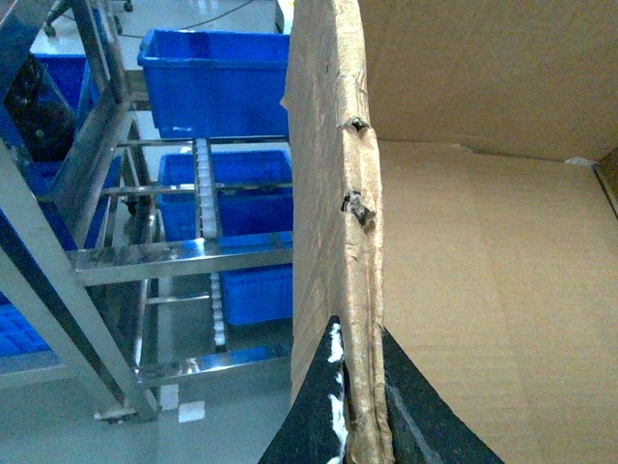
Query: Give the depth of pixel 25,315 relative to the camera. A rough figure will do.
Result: Approximately 24 in.
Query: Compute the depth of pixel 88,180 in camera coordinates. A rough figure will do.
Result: It's roughly 30 in from the lens.
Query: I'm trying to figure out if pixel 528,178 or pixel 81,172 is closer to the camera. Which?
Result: Pixel 528,178, I think.
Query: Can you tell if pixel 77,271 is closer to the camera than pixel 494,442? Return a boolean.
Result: false
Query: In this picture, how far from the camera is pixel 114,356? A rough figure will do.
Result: About 30 in from the camera.
